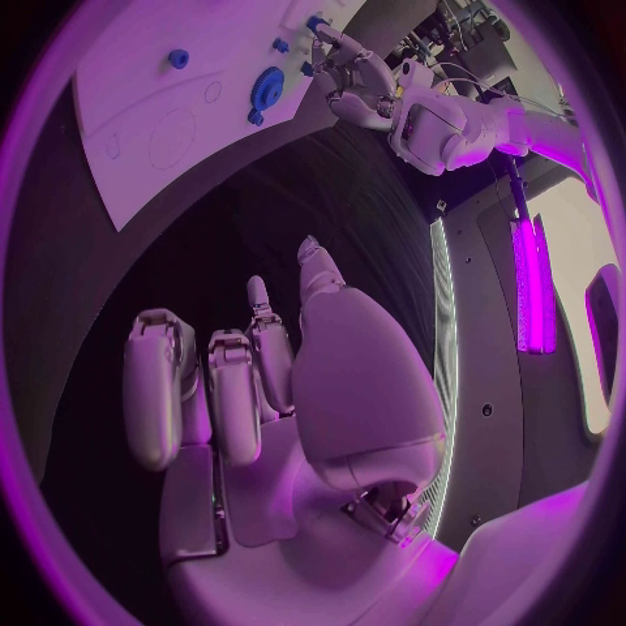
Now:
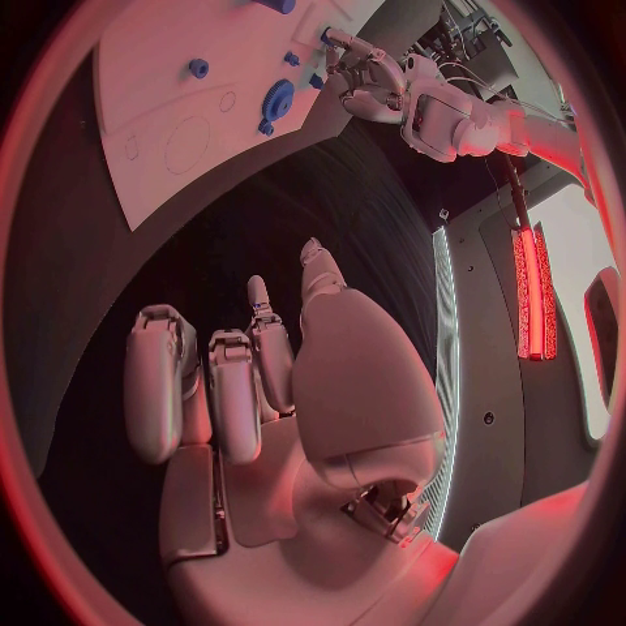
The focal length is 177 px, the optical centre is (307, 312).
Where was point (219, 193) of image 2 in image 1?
[209, 187]
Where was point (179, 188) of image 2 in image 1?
[166, 184]
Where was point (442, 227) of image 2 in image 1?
[440, 218]
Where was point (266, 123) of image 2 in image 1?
[256, 112]
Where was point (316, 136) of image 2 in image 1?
[309, 126]
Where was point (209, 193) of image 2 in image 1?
[198, 188]
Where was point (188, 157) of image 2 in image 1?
[174, 151]
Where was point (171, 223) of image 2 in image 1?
[160, 220]
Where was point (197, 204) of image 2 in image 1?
[186, 199]
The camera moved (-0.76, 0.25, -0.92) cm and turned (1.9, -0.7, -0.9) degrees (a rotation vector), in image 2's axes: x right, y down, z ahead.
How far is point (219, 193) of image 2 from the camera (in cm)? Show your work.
Same point in image 1: (209, 187)
Lens distortion: too large to triangulate
Depth by eye ≈ 29.2 cm
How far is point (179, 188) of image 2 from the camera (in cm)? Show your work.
Same point in image 1: (166, 184)
Lens distortion: too large to triangulate
Depth by eye ≈ 18.1 cm
